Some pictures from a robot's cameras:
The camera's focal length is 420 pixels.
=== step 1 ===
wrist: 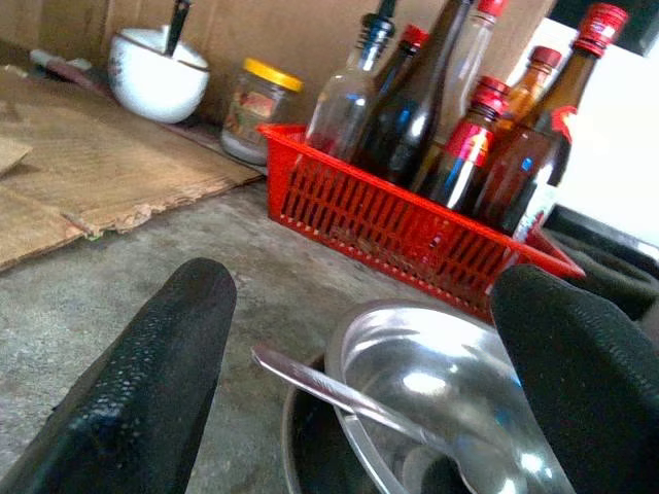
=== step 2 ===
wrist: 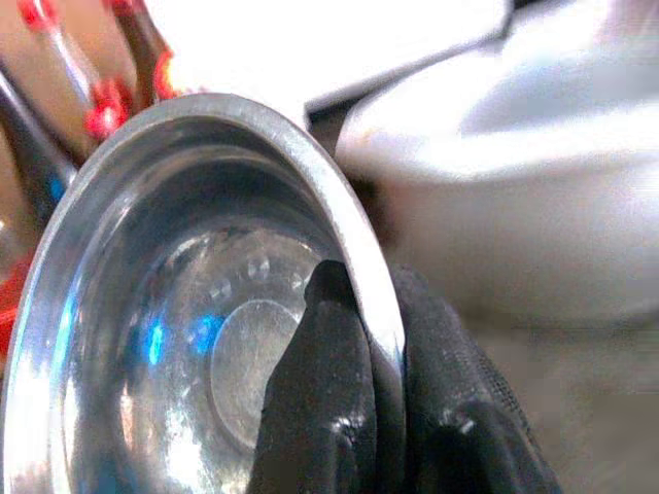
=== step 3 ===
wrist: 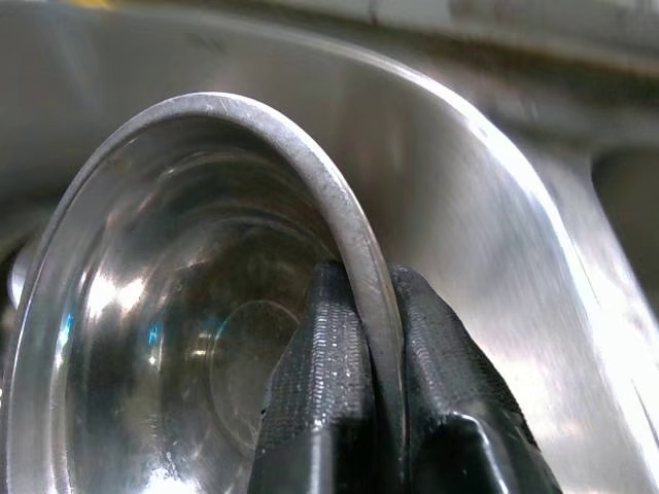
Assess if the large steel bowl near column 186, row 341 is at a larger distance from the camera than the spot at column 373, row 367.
Yep
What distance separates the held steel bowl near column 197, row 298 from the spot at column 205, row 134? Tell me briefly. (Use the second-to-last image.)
Just about 2.6 in.
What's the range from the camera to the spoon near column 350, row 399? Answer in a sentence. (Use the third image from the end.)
I'd say 5.6 in.
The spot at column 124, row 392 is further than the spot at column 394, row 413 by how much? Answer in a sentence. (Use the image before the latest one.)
I'd say 3.7 in.
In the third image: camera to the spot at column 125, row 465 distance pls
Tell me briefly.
Maybe 5.8 in.
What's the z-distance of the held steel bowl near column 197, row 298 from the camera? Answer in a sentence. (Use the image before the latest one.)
Its depth is about 6.0 in.
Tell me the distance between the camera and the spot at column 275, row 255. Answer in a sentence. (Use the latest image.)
It's 5.4 in away.
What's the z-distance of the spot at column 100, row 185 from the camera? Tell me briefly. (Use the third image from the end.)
12.7 in.
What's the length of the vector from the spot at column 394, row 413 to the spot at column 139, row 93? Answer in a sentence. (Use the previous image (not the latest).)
I'd say 13.8 in.
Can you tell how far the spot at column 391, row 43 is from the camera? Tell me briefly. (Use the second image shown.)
Roughly 20.6 in from the viewpoint.
